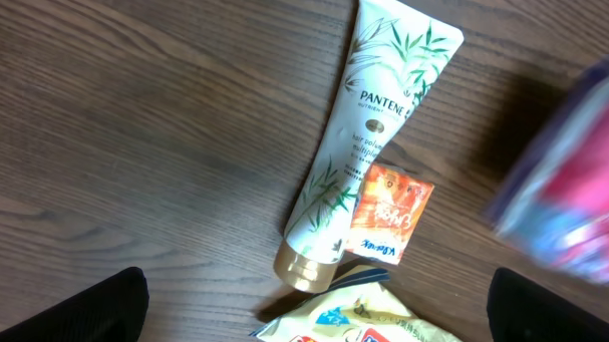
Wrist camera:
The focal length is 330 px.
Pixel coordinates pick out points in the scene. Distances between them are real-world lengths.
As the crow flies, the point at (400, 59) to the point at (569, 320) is 7.0 inches.
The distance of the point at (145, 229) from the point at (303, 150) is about 5.7 inches.
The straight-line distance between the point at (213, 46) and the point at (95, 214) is 6.4 inches.
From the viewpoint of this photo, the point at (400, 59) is 8.2 inches away.
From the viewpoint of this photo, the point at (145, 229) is 10.7 inches away.
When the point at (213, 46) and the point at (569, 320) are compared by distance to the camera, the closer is the point at (569, 320).
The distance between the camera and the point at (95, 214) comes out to 10.4 inches.
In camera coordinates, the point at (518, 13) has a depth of 9.3 inches.
